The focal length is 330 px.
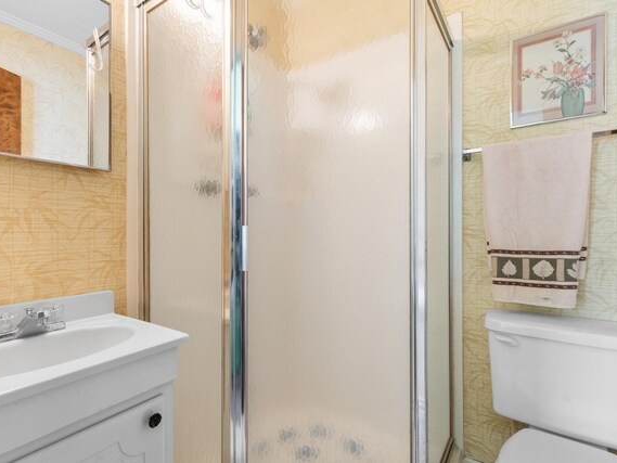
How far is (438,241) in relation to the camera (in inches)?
46.4

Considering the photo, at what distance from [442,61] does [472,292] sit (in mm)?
934

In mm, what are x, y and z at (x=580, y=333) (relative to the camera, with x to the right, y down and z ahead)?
(860, 323, 1062)

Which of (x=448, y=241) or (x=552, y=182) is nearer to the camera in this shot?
(x=552, y=182)

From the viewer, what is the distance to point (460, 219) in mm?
1412

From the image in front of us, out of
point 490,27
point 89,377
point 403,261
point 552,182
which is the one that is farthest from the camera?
point 490,27

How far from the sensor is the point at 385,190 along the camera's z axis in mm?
980

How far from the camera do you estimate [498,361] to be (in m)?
1.20

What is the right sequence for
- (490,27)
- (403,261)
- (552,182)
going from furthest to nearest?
(490,27), (552,182), (403,261)

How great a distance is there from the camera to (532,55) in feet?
4.21

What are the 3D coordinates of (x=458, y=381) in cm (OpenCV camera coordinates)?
(64, 64, 142)

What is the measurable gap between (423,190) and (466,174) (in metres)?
0.60

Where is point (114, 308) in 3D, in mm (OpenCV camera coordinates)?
(-721, 286, 1208)

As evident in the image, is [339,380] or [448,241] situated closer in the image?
[339,380]

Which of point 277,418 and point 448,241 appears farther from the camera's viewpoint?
point 448,241

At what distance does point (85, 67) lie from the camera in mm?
1113

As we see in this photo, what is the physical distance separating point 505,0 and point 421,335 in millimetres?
1362

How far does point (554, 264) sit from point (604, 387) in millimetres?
389

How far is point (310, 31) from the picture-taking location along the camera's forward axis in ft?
3.27

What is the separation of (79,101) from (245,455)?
1.26 m

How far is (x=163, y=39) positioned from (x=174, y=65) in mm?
122

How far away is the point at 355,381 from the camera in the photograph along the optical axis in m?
1.04

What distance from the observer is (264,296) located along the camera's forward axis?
103 cm
